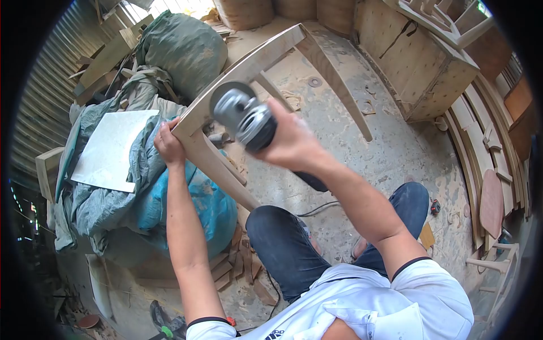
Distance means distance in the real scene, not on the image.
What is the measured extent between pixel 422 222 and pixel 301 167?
42.4 cm

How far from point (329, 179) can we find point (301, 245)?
9.52 inches

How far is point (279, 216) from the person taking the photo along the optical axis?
0.40 m

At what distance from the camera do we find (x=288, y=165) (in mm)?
257

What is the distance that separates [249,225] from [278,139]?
9.50 inches

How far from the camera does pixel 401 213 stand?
394mm

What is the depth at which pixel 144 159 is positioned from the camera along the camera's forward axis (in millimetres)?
442

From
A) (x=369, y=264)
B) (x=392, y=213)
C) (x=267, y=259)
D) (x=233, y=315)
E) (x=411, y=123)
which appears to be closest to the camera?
(x=392, y=213)

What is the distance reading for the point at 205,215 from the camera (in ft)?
1.87

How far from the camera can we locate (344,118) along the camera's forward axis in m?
0.94

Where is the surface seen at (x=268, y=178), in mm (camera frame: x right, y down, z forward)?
(-45, 18, 898)

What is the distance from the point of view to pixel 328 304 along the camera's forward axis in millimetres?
221

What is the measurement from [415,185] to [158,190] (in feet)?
2.52

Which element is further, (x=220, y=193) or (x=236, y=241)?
(x=236, y=241)

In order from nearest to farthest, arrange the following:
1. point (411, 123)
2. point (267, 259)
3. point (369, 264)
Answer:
1. point (267, 259)
2. point (369, 264)
3. point (411, 123)

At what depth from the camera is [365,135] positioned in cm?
53.4

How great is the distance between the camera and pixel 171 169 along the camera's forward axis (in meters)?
0.34

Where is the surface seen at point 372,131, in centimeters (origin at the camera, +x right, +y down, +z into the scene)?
(56.9, -25.7, 90.3)

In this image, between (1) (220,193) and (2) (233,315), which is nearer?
(1) (220,193)

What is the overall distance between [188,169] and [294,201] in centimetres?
50.9

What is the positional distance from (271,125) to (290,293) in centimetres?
49.2

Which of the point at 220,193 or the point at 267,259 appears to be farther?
the point at 220,193

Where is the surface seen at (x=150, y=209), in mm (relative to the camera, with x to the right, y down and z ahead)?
(-413, 113, 448)
